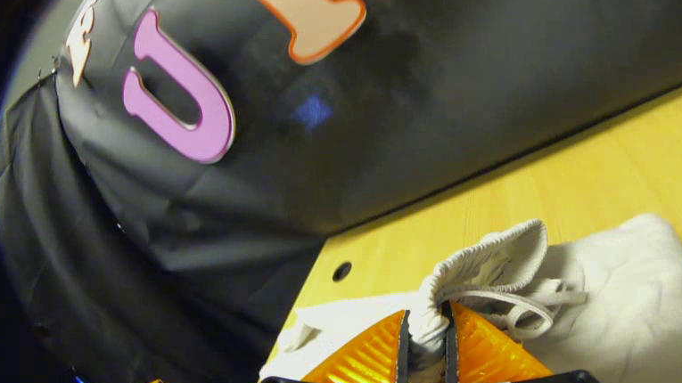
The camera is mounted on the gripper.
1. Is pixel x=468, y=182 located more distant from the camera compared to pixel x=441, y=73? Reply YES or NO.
YES
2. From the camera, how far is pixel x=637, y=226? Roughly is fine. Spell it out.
Fourteen centimetres
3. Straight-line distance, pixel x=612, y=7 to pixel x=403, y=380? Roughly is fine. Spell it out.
Fifty-seven centimetres
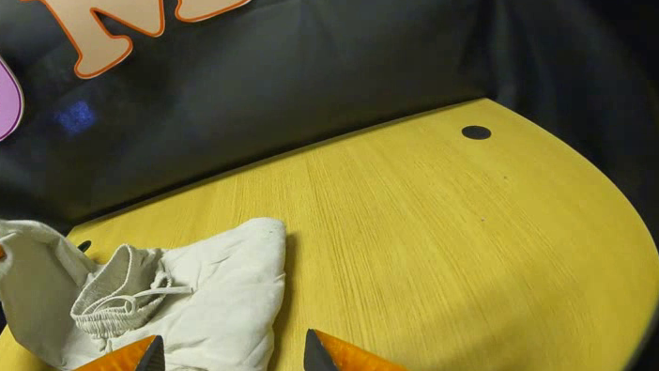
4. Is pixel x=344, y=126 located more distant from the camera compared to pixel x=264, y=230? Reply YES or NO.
YES
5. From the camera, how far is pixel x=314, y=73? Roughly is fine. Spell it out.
Fifty-five centimetres
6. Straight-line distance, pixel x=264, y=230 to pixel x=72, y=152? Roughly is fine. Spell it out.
Fifty-one centimetres
